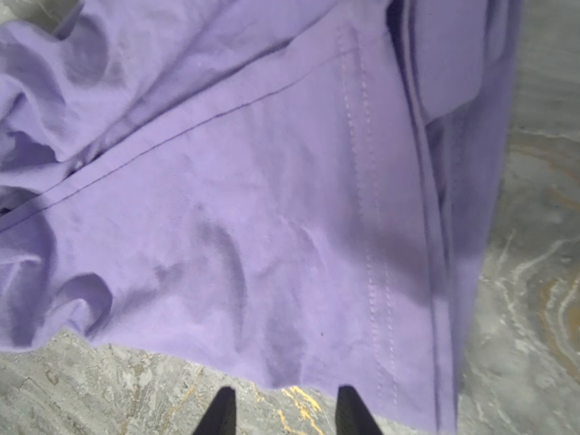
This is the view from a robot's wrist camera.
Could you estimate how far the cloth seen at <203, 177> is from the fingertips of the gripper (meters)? Around 0.094 m to the cloth seen at <203, 177>.
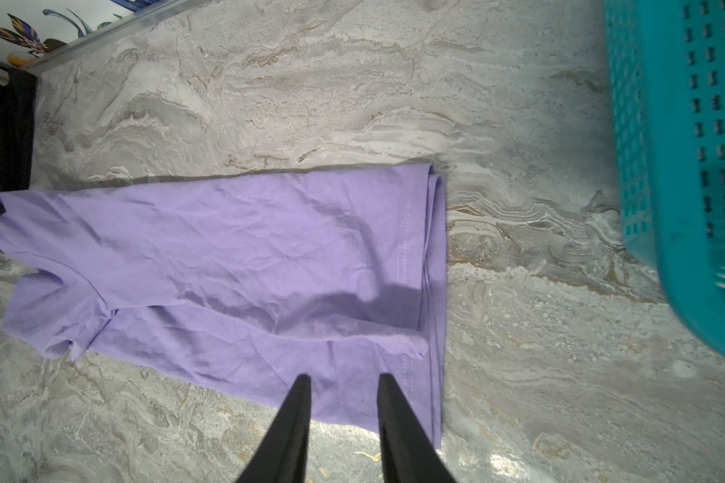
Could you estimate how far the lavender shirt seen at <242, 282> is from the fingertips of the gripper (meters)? Around 0.236 m to the lavender shirt seen at <242, 282>.
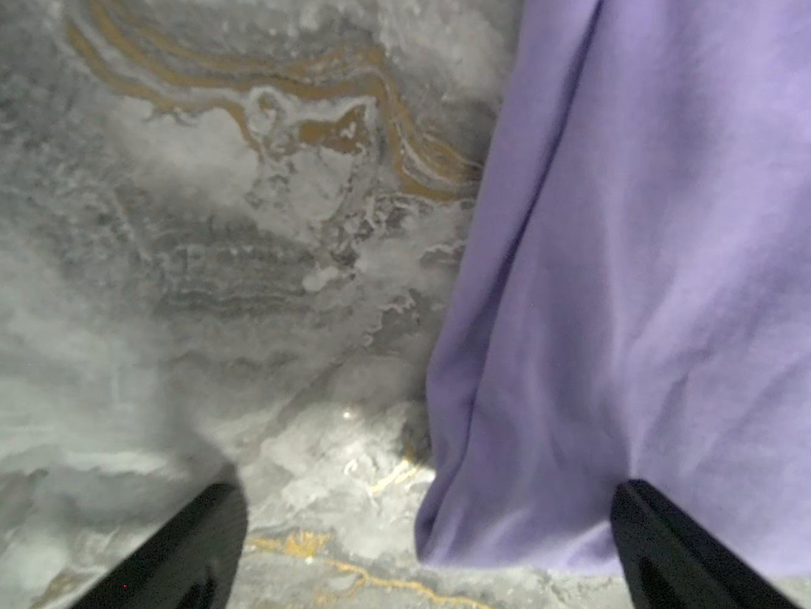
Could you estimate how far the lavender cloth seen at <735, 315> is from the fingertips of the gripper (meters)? Around 0.081 m to the lavender cloth seen at <735, 315>.
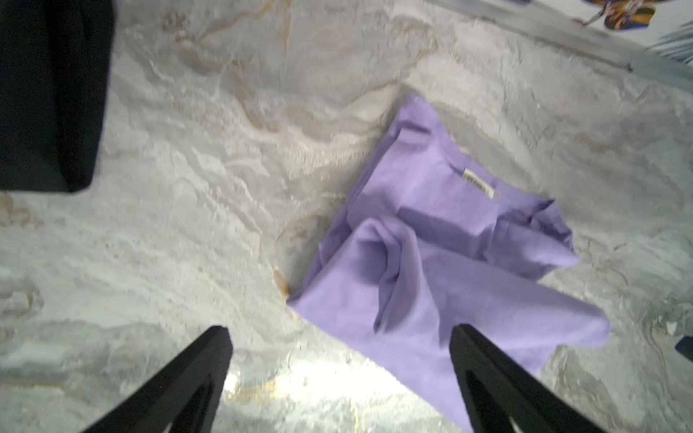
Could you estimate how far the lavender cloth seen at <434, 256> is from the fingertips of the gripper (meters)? Around 0.138 m to the lavender cloth seen at <434, 256>.
